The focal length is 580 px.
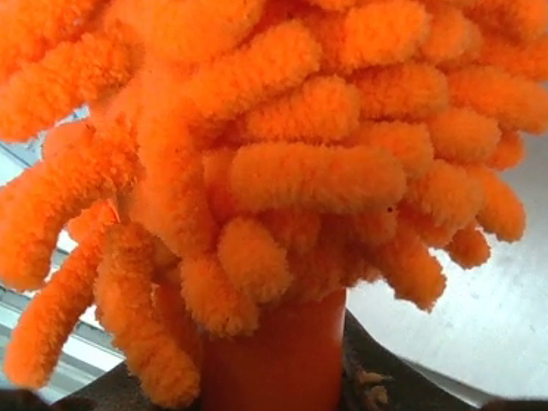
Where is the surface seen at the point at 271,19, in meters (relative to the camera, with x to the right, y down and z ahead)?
(0.000, -0.023, 0.073)

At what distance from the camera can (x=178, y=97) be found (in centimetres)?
7.2

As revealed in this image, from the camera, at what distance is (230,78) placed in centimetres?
7.1

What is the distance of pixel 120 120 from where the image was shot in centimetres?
7.8

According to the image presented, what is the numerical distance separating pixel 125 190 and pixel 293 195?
0.96 inches

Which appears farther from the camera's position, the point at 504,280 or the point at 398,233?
the point at 504,280

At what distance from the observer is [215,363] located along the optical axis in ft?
0.283

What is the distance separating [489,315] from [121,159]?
6.92 inches

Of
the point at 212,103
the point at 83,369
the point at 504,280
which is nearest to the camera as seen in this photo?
the point at 212,103

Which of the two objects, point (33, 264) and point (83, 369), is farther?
point (83, 369)

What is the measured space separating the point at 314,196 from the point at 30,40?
40mm

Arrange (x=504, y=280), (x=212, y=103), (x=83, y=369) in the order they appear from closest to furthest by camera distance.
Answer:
(x=212, y=103)
(x=504, y=280)
(x=83, y=369)

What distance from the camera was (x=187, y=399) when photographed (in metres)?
0.081

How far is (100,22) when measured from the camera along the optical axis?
7.6 cm

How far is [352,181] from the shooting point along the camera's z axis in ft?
0.230

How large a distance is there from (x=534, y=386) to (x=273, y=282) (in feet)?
0.609

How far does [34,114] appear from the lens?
0.074 meters

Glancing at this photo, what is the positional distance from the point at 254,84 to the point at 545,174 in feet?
0.515

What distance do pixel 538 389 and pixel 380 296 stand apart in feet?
0.231

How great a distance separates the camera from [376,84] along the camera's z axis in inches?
3.04

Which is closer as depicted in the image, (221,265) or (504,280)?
(221,265)

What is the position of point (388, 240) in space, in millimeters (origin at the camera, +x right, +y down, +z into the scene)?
(16, 5, 83)

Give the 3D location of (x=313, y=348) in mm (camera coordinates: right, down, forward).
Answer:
(6, 21, 86)
